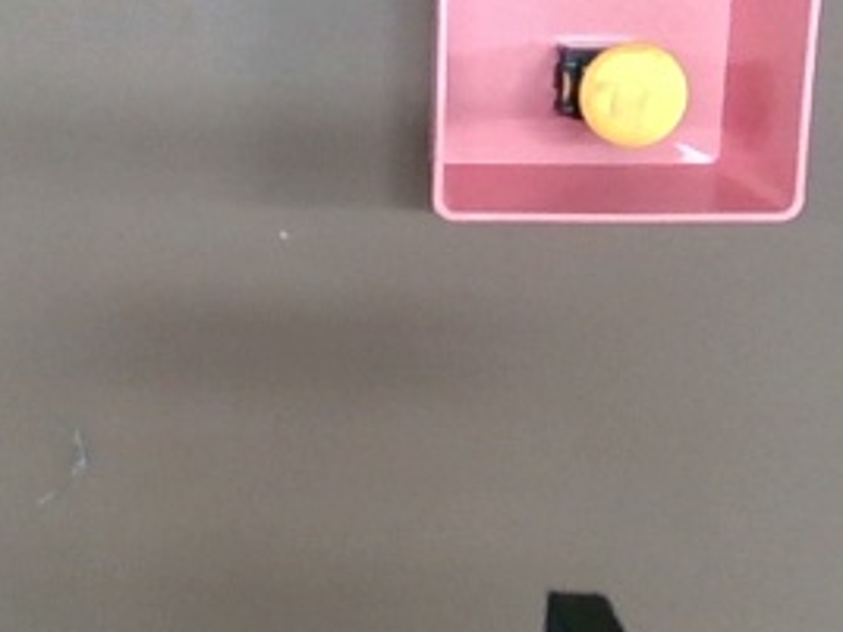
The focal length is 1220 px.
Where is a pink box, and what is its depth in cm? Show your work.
Location: (728, 1)
Opposite edges: (438, 77), (810, 81)
Apparent span = √((810 − 438)² + (81 − 77)²) = 372 px
Physical span ≈ 14.9 cm
Distance = focal length × physical span ÷ apparent span = 1220 × 14.9 ÷ 372 = 48.9 cm
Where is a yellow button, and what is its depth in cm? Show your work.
Location: (636, 89)
Opposite edges: (580, 95), (687, 95)
Apparent span = 687 − 580 = 107 px
Physical span ≈ 4.0 cm
Distance = focal length × physical span ÷ apparent span = 1220 × 4.0 ÷ 107 = 45.6 cm
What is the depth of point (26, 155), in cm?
53.8
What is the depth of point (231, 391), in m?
0.560
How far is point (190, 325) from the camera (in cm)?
55.3
